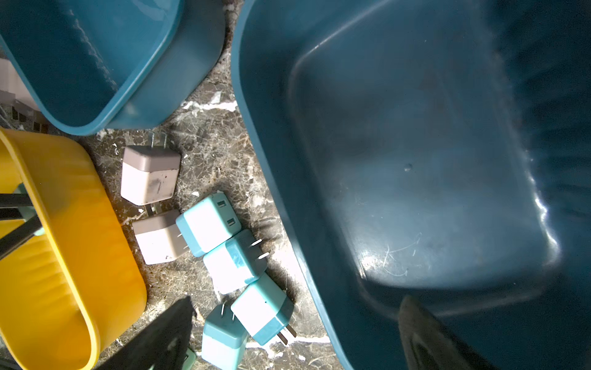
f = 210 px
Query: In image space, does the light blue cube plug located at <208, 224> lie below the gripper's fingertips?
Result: No.
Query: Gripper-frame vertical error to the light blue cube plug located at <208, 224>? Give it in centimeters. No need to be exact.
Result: Down by 2cm.
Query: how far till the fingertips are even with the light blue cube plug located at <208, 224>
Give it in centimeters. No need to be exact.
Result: 9cm.
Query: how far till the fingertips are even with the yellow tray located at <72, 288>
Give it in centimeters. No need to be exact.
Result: 6cm.
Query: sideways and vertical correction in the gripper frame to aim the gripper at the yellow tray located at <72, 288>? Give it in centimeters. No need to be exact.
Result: Left by 20cm, down by 7cm.
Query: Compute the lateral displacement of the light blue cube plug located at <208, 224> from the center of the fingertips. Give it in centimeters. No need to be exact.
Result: Left by 8cm.
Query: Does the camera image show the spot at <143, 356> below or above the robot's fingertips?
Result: Below.
